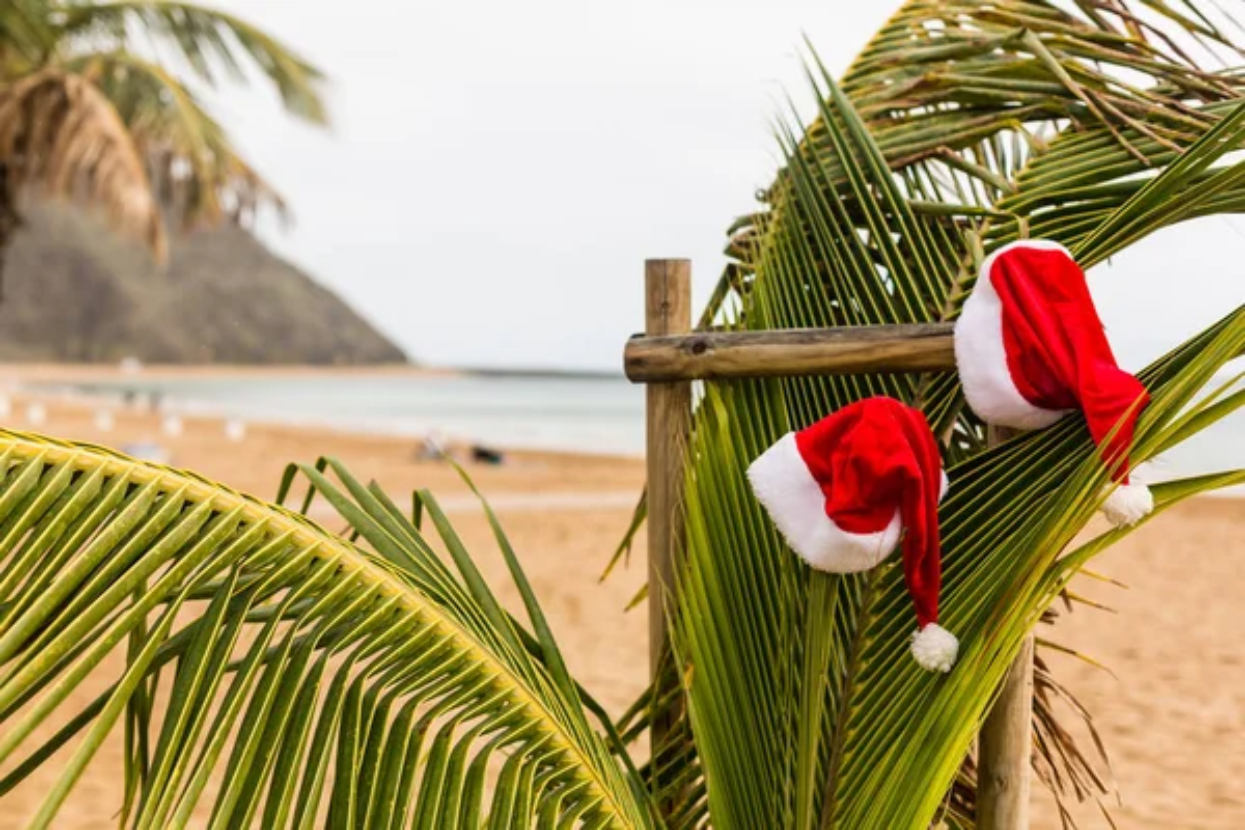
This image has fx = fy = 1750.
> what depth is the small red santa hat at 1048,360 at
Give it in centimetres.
The depth is 247.1 cm.
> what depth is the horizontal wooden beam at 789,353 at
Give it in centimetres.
The depth is 258.2 cm.
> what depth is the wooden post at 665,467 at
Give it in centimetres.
The depth is 268.2 cm.
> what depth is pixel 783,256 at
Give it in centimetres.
The depth is 271.5 cm.
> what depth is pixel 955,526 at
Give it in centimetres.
The depth is 253.3 cm.
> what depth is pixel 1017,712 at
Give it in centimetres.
The depth is 262.0 cm.
